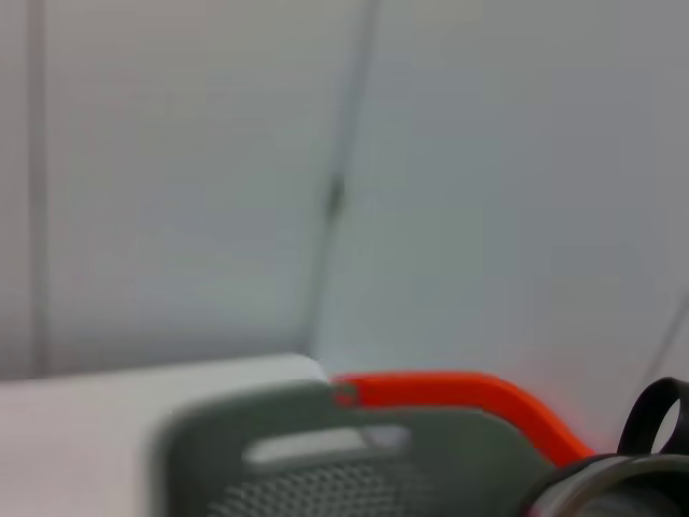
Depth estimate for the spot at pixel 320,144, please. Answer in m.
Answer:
It's 0.675 m away.
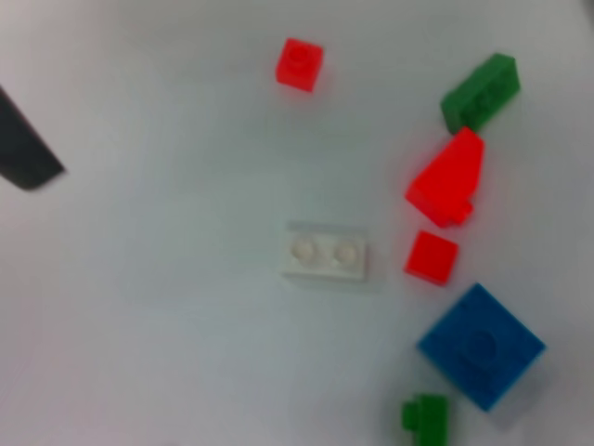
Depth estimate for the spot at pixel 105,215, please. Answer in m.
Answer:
It's 0.224 m away.
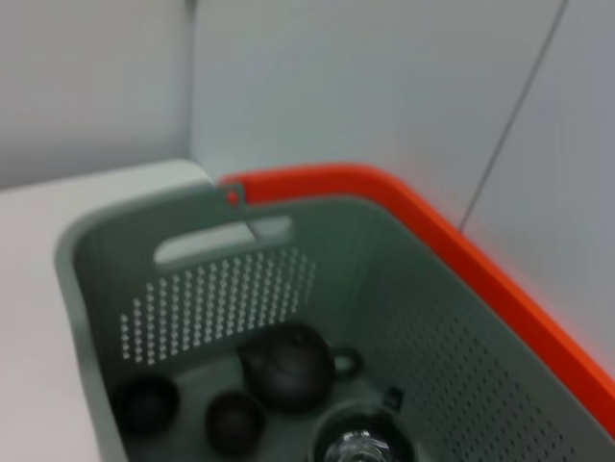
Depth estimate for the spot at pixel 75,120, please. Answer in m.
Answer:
It's 0.684 m away.
